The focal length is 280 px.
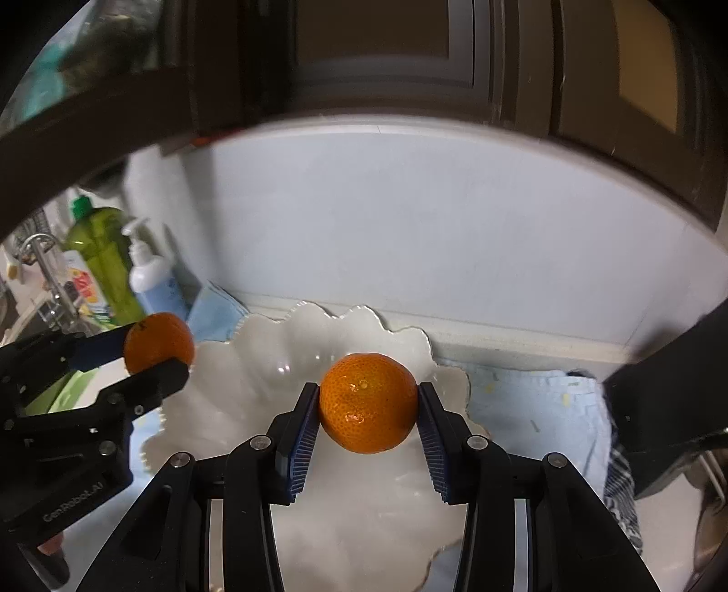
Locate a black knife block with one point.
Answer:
(673,378)

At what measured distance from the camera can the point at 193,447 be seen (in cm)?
20.2

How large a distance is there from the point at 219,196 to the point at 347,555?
345 millimetres

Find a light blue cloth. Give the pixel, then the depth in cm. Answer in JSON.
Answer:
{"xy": [537, 401], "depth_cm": 25.5}

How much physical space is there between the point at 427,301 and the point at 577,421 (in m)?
0.22

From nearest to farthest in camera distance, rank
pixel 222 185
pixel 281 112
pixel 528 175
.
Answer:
pixel 528 175
pixel 222 185
pixel 281 112

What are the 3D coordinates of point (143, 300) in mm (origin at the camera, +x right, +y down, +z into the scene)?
(-282, -17, 269)

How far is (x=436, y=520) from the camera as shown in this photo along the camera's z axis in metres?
0.16

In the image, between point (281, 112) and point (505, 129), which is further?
point (281, 112)

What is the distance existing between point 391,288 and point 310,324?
0.304 ft

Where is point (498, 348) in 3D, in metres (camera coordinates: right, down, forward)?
(0.145, 0.038, 0.286)

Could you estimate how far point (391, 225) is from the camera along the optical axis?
0.24 metres

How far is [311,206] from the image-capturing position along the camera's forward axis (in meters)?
0.24

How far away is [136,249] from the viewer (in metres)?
0.24

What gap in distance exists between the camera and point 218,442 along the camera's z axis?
0.23m

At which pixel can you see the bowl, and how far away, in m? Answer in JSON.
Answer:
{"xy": [255, 359], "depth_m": 0.282}

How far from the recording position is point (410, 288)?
0.910 feet

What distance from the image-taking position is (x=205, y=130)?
195 millimetres

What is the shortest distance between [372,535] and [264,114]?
0.43 meters

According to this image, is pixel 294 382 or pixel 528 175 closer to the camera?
pixel 528 175
